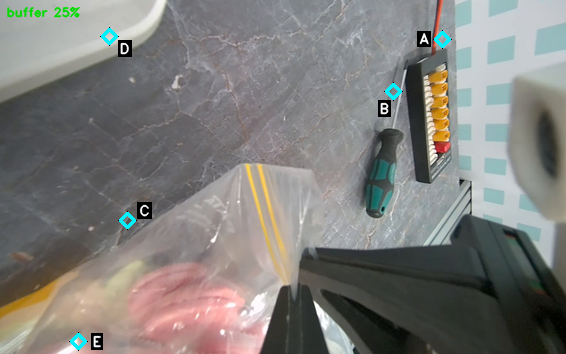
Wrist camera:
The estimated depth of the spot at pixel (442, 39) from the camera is 0.277 m.
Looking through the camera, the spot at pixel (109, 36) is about 0.100 m away.
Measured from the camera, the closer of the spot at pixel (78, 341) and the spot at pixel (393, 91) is the spot at pixel (78, 341).
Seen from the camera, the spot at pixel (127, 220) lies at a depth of 0.117 m.
